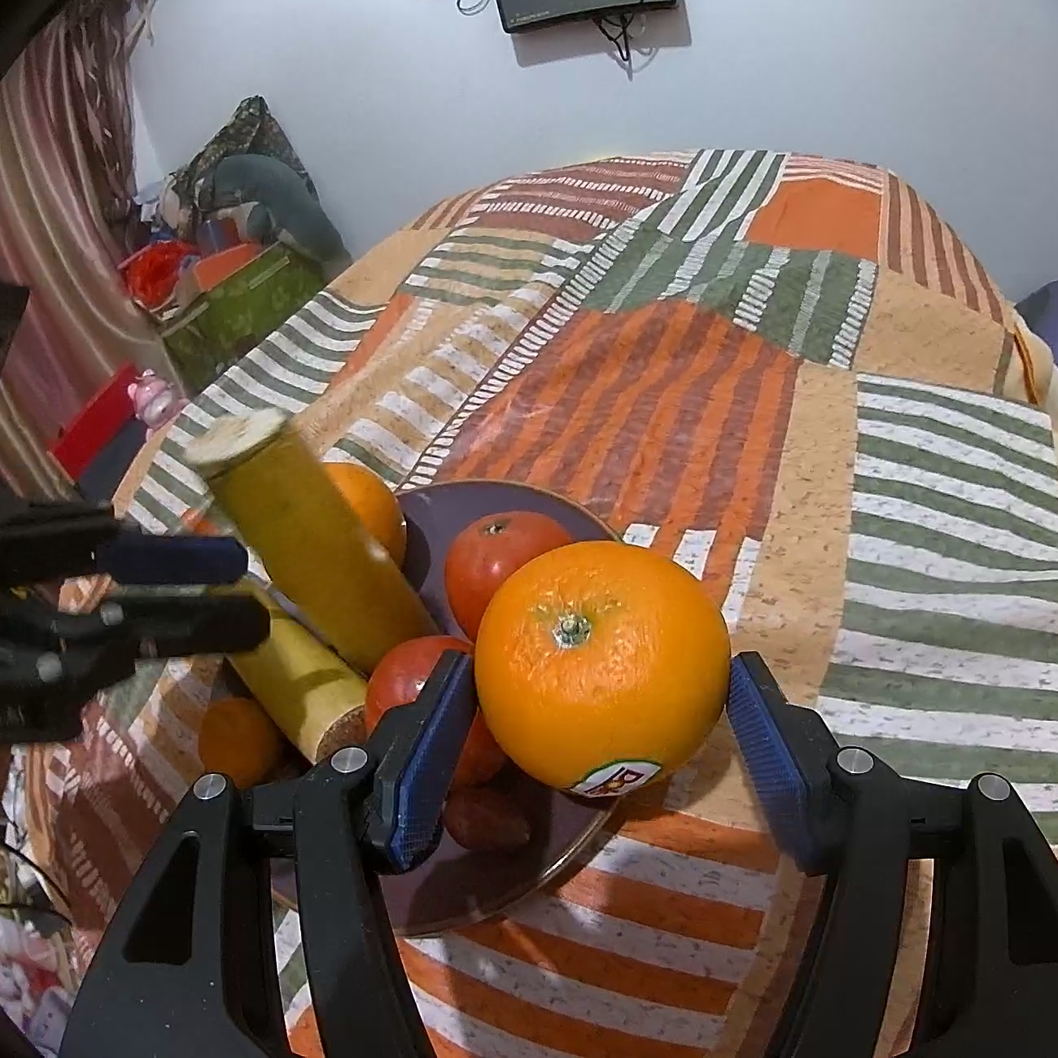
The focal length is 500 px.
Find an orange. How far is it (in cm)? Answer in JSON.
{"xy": [601, 644], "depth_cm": 9.9}
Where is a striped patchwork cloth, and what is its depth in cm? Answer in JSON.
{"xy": [872, 526], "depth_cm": 18.0}
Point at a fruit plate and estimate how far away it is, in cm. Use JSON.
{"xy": [460, 887], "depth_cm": 11.1}
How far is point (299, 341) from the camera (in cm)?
36.7
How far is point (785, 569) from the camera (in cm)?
17.2
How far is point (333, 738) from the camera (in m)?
0.131
